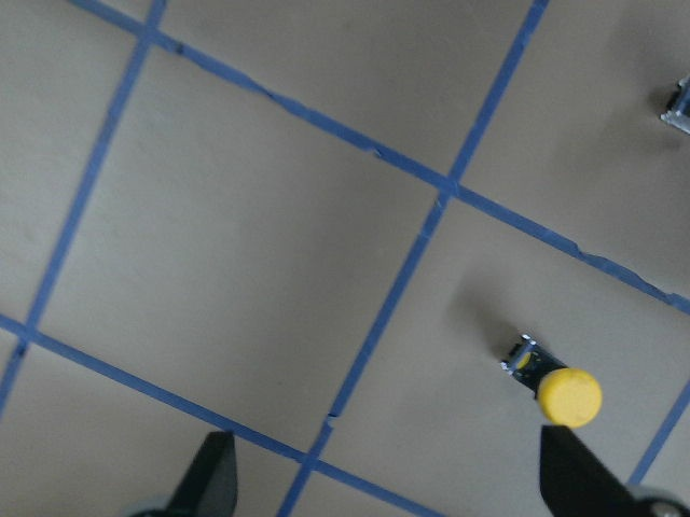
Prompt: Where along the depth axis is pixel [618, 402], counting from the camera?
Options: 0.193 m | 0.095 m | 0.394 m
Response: 0.394 m

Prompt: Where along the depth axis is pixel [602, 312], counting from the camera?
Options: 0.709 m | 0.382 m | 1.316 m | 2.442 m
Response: 0.382 m

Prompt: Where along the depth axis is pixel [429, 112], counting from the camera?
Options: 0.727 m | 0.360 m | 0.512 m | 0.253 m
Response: 0.360 m

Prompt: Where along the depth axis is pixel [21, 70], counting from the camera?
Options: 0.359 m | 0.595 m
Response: 0.359 m

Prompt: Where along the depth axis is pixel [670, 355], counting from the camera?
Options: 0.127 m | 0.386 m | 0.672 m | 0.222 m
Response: 0.386 m

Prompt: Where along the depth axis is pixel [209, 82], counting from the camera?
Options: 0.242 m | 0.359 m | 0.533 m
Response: 0.359 m

